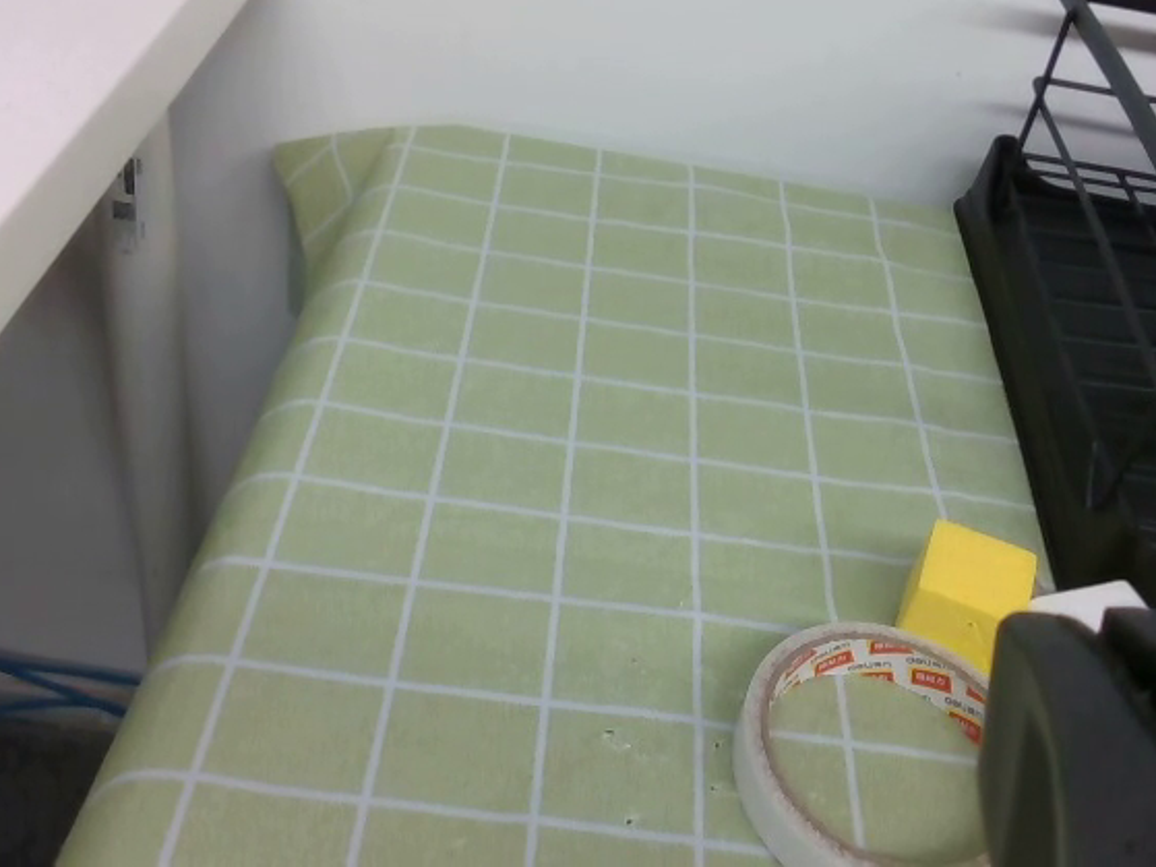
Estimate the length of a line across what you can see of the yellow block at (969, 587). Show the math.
True size ≈ 4.1 cm
Opposite edges: (942, 643), (994, 538)
Size in the image = √((994 - 942)² + (643 - 538)²) = 117 px
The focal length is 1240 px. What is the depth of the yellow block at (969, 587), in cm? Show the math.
Depth = focal length × true size / size in the image = 1240 × 4.1 / 117 = 43.5 cm
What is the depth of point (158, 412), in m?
0.788
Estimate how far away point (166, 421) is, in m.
0.795
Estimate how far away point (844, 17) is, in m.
0.660
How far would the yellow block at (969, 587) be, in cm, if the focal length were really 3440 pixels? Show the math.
Depth = focal length × true size / size in the image = 3440 × 4.1 / 117 = 120.5 cm
